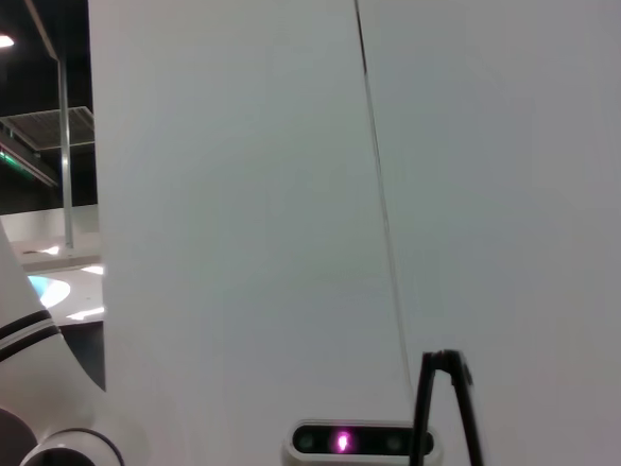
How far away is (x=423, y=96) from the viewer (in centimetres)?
86.8

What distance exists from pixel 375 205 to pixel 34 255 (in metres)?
5.154

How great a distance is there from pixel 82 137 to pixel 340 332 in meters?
5.691

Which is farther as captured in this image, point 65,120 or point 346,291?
point 65,120

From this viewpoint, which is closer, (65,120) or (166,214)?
(166,214)

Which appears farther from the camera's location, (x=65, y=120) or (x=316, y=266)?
(x=65, y=120)

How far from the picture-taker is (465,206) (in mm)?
836

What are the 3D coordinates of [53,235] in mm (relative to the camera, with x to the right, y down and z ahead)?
(-2354, 20, 5984)

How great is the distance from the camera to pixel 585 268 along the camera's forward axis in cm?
80.3

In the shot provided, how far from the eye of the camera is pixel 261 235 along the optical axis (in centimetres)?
86.9

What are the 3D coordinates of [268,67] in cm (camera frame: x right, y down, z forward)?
(-6.0, -23.3, 90.9)

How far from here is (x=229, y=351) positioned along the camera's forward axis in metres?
0.847

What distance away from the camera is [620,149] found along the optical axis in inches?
32.23

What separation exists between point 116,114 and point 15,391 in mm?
534

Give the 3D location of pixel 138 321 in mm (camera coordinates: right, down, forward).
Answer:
(-231, 119, 873)

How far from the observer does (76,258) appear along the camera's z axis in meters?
5.417

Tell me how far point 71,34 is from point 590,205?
5084mm

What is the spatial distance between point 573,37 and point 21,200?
6.181 m

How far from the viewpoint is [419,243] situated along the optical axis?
837 mm

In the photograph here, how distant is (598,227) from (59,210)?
232.15 inches

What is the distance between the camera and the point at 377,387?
2.665 ft
